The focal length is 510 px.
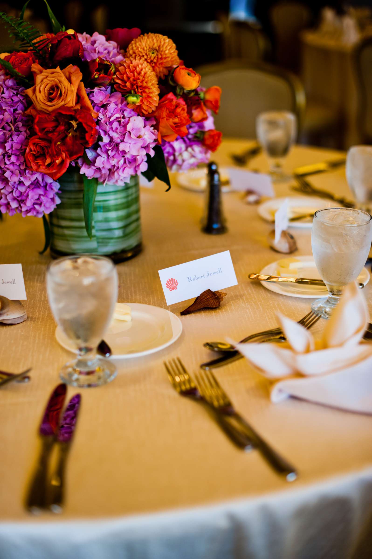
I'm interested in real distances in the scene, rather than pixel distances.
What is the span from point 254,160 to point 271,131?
23 cm

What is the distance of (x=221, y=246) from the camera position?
1193 mm

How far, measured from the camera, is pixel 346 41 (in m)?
4.17

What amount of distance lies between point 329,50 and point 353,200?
3412 mm

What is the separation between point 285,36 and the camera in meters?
6.18

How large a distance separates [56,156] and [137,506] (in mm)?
580

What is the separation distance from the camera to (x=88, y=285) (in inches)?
25.3

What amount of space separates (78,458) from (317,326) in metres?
0.46

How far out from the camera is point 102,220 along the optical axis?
1032 millimetres

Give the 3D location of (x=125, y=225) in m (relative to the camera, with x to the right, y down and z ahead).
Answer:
(-0.13, -0.11, 1.07)

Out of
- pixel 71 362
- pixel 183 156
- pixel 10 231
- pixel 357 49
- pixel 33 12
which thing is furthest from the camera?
pixel 33 12

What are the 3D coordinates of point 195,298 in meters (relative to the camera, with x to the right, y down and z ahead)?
(0.02, 0.04, 0.96)

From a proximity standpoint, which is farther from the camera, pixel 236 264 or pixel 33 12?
pixel 33 12

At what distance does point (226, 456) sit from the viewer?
0.58m

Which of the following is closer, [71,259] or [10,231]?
[71,259]

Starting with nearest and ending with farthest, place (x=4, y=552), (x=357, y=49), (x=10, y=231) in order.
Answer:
(x=4, y=552), (x=10, y=231), (x=357, y=49)

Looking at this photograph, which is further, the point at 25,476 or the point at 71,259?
the point at 71,259

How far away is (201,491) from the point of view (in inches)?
20.9

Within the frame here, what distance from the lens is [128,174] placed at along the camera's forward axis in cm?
93

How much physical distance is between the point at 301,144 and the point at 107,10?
14.8 ft

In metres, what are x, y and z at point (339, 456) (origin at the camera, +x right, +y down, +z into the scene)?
(0.17, 0.20, 0.58)

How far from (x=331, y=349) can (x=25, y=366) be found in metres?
0.44

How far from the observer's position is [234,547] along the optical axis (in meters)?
0.55
